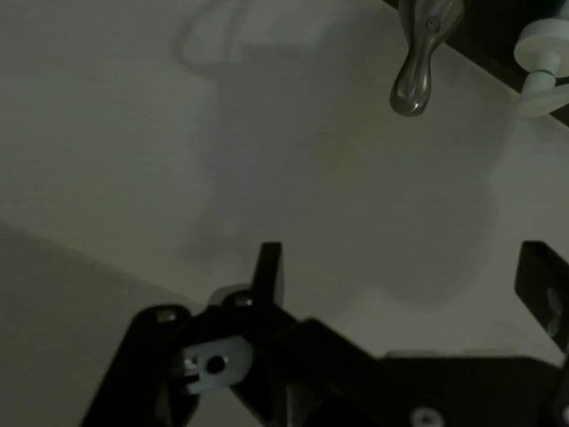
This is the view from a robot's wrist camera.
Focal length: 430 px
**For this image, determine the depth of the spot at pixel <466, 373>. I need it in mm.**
About 88mm.

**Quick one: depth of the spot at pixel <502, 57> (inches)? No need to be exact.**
Around 16in.

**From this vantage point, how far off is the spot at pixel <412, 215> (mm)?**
About 443mm from the camera.

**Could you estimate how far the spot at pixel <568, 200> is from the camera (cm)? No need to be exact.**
Estimated at 47cm.

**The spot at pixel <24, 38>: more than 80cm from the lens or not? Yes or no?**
no

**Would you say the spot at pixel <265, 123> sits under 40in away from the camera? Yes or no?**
yes

